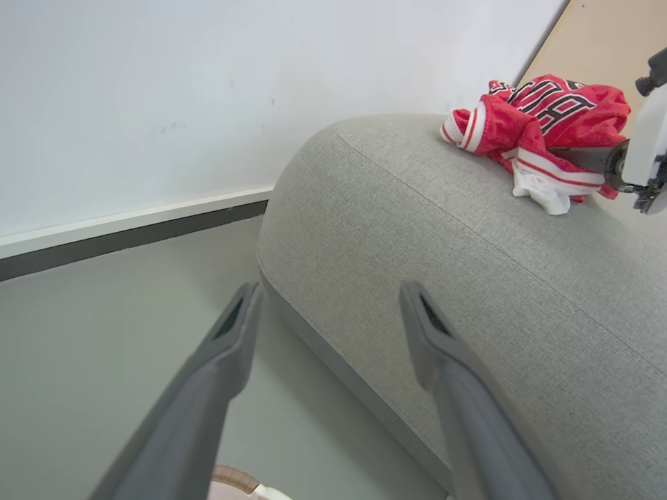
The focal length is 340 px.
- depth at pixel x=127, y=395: 392 millimeters
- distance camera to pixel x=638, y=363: 262 millimeters
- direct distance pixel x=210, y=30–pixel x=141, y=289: 386 millimeters
